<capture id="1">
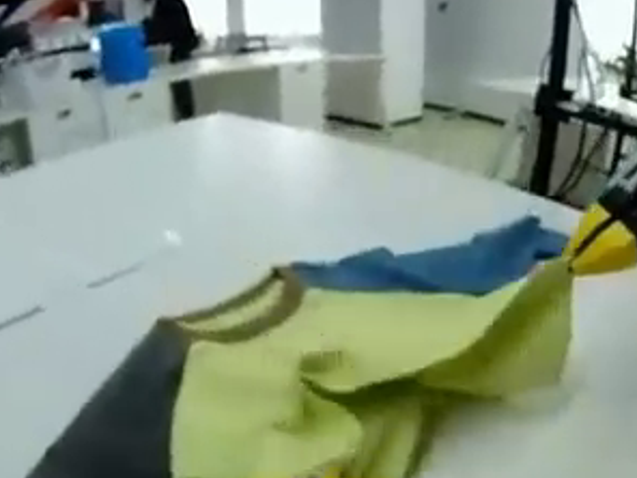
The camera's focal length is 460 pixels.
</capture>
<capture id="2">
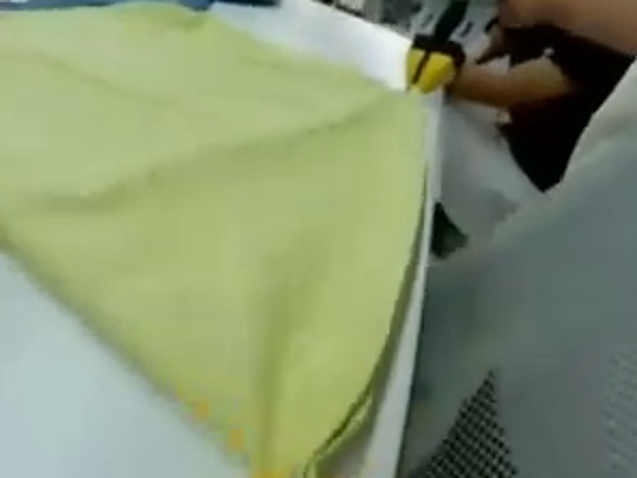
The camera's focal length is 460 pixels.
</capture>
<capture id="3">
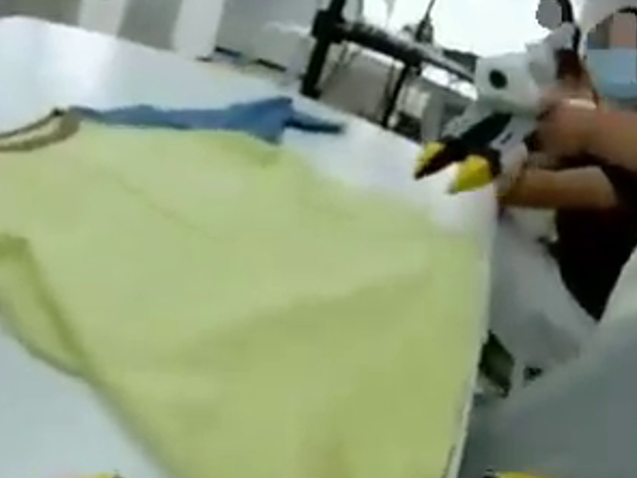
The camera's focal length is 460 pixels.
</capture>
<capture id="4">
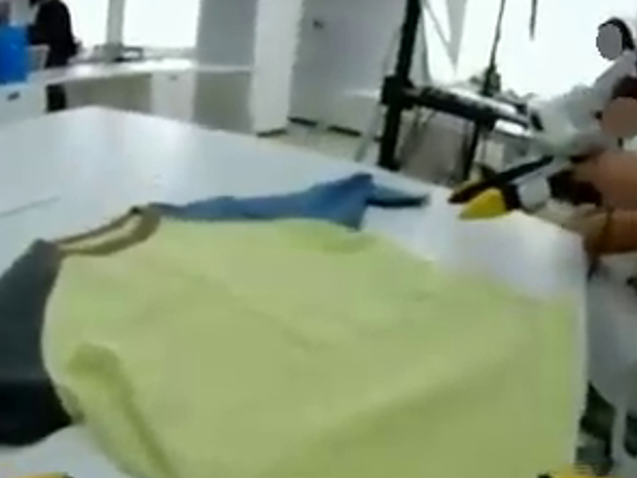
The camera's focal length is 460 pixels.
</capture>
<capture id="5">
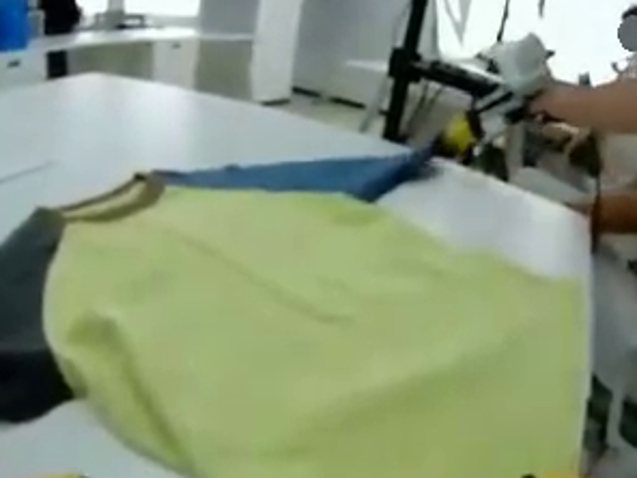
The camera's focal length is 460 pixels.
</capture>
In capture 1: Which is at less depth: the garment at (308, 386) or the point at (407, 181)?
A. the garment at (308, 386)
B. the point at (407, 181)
A
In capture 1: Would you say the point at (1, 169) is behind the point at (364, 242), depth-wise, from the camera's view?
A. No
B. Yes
B
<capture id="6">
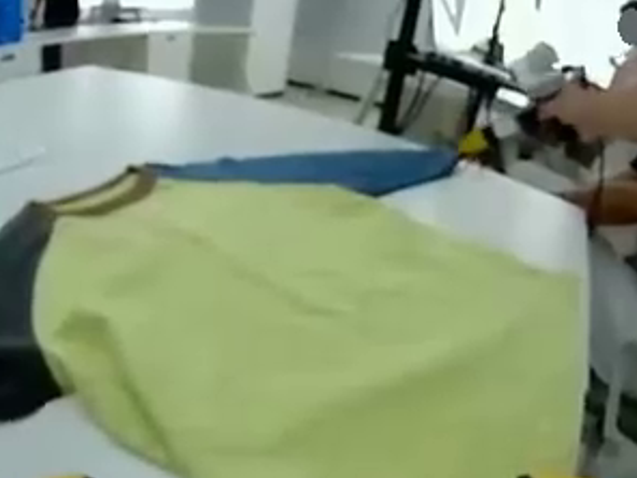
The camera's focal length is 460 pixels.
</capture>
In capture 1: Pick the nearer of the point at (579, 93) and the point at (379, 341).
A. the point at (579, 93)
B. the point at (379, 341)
B
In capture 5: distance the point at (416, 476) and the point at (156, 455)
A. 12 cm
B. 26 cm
A
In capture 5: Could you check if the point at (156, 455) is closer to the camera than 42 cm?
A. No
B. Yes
B
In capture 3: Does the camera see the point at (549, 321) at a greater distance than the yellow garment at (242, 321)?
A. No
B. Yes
B
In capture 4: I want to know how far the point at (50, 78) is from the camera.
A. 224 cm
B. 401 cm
A
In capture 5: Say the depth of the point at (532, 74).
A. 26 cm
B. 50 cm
B
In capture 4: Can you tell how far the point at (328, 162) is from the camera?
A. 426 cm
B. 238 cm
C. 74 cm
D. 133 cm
C
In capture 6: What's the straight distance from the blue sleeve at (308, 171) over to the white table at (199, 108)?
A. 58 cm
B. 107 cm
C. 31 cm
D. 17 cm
C
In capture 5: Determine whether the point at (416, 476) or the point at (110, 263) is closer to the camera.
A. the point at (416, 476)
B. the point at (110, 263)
A
